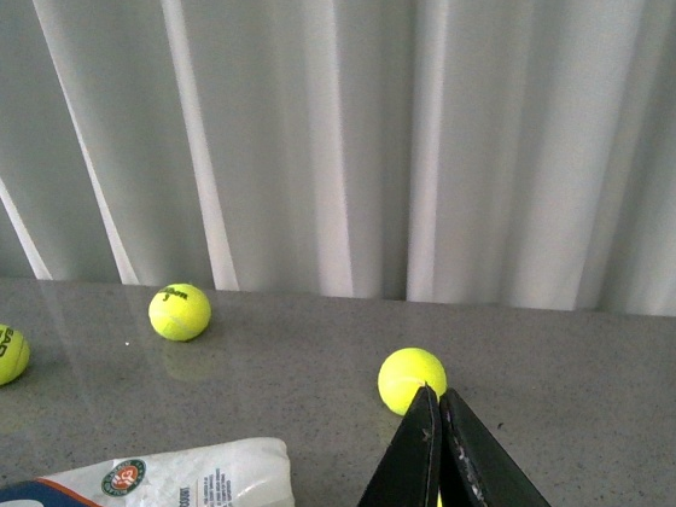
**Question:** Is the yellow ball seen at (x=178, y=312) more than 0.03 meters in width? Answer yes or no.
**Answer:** Yes

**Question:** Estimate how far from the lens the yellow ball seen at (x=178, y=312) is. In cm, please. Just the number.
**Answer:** 55.4

